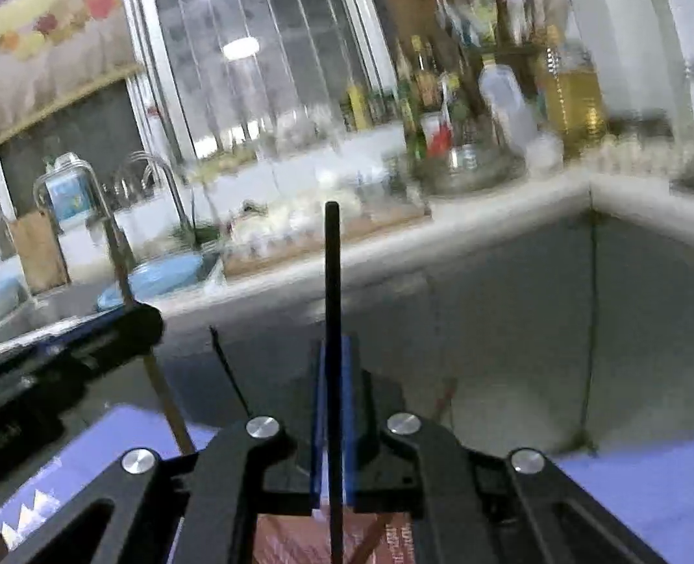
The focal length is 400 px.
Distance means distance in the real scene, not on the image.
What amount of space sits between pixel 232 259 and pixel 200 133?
0.678 m

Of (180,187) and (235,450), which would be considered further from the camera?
(180,187)

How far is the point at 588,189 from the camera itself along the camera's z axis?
0.636 metres

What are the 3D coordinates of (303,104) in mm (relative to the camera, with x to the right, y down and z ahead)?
(-140, -578, 1210)

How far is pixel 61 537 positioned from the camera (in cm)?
4.5

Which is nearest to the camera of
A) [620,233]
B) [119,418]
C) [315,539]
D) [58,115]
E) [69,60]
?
[315,539]

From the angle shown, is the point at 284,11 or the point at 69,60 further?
the point at 284,11

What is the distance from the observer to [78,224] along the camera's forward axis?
102.4 cm

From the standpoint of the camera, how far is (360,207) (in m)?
0.714

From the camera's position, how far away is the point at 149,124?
3.363 feet

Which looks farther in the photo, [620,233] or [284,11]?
[284,11]

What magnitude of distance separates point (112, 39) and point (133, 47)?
0.284 ft

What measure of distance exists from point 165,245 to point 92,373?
1002 millimetres

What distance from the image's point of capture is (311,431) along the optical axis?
81mm

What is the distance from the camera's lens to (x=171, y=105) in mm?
1089

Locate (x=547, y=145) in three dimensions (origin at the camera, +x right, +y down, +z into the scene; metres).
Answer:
(0.451, -0.295, 0.774)

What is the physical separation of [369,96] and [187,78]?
601mm

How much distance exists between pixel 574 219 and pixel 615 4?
688mm

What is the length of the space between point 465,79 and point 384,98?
26.4 centimetres

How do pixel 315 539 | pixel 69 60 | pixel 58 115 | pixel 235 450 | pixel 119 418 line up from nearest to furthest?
pixel 235 450 < pixel 315 539 < pixel 119 418 < pixel 69 60 < pixel 58 115

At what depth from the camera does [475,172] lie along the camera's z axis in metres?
0.771

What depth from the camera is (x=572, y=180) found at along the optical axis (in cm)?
68.6

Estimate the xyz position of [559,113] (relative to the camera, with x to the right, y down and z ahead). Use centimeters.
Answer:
(49.8, -37.7, 77.0)
